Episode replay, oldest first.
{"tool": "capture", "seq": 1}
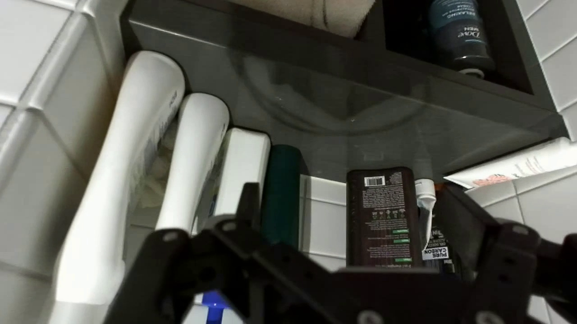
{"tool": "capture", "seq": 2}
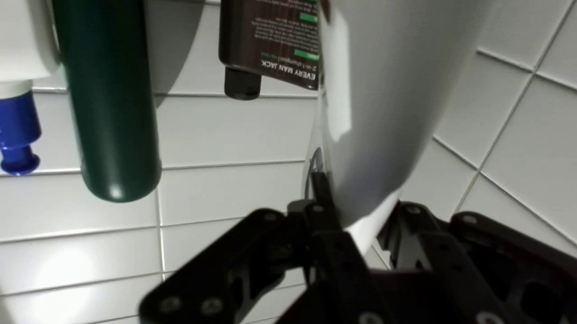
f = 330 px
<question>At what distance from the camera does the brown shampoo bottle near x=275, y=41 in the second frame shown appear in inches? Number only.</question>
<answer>7.9</answer>
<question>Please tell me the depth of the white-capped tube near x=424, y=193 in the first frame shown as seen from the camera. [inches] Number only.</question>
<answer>16.6</answer>
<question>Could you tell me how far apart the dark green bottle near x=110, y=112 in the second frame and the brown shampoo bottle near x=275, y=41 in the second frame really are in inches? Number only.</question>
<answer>4.0</answer>
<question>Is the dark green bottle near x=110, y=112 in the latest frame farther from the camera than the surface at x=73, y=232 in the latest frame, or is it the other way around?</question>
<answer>surface at x=73, y=232 in the latest frame</answer>
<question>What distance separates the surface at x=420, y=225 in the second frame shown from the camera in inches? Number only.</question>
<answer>4.7</answer>
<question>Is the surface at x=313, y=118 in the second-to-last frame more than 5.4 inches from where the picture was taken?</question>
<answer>Yes</answer>
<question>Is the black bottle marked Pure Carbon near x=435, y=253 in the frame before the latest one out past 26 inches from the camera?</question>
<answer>No</answer>
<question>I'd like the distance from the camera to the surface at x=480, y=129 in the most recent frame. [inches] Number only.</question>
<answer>9.2</answer>
